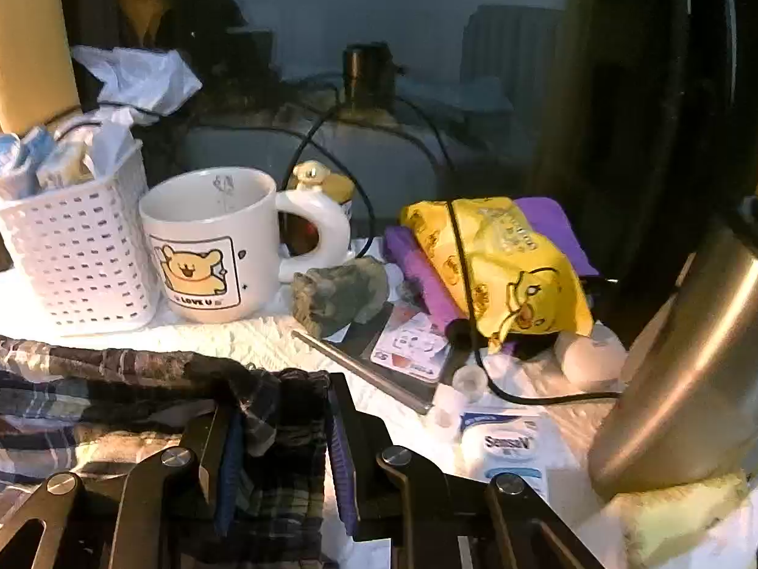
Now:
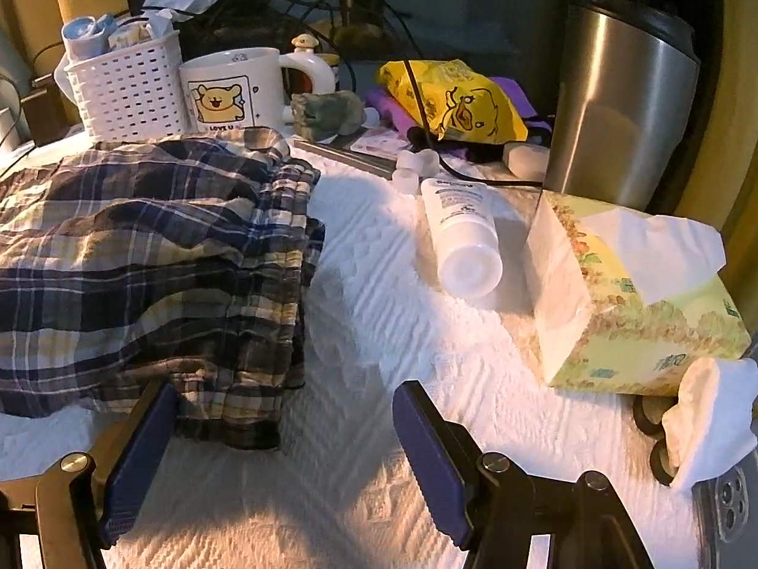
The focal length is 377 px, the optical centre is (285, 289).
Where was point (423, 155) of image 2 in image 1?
[467, 380]
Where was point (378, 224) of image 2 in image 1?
hidden
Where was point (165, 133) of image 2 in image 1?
[123, 302]
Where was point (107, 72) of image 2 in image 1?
[40, 221]
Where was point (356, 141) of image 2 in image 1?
[378, 340]
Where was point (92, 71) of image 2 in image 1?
[21, 218]
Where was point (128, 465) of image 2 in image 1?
on the gripper
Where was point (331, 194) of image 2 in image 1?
hidden
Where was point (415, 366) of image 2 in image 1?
out of view
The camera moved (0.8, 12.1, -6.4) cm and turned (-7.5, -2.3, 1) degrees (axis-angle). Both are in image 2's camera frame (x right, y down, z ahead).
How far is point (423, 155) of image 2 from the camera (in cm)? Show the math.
In image 1: (467, 380)
Lens distortion: too large to triangulate
Depth ≈ 25.4 cm
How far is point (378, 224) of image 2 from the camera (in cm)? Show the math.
In image 1: hidden, so can't triangulate
Depth ≈ 22.1 cm
